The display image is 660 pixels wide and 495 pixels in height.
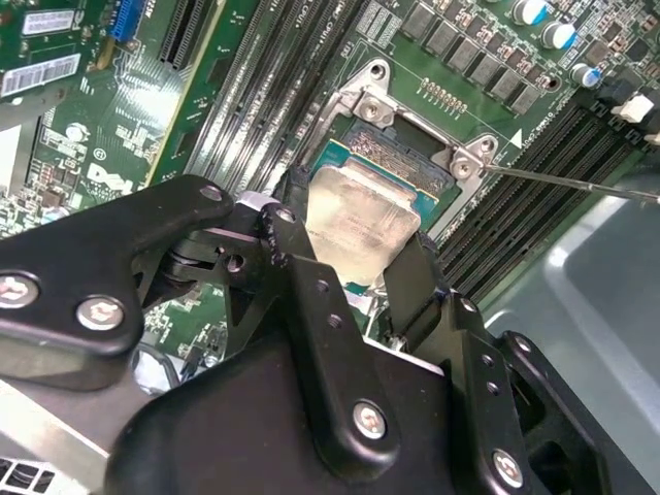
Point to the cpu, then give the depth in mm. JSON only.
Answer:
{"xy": [361, 219], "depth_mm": 145}

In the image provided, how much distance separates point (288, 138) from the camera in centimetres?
16.7

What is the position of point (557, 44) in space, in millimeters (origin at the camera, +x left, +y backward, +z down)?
(-81, -143, -71)

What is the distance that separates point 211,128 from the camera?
0.535ft

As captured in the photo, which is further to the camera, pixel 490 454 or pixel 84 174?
pixel 84 174

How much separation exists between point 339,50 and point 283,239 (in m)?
0.09

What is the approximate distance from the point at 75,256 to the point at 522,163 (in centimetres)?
16.9

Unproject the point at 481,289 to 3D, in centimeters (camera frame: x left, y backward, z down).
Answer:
(-7.9, -21.1, 2.2)

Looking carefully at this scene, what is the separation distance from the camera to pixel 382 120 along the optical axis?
0.530 ft

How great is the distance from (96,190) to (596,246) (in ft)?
0.74

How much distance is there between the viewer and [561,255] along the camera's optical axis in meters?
0.20

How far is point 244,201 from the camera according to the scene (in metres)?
0.12

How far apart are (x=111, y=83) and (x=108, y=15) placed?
3.2 centimetres

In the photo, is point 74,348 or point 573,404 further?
point 573,404

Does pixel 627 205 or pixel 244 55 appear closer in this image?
pixel 244 55

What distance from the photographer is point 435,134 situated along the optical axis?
0.524 feet

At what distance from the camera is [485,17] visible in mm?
144

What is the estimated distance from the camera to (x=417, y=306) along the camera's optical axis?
5.11 inches
